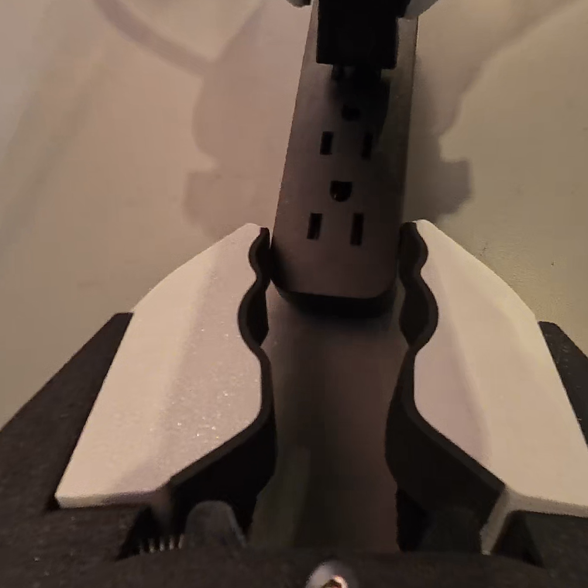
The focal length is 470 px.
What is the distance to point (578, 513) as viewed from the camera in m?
0.06

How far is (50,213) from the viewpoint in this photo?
0.19 m

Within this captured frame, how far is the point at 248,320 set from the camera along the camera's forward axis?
9.7cm

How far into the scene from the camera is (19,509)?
0.07m

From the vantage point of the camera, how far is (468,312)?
0.09 meters

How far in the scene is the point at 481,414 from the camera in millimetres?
72

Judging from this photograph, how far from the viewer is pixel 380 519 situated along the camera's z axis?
0.446ft

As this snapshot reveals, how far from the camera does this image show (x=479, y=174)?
0.16m
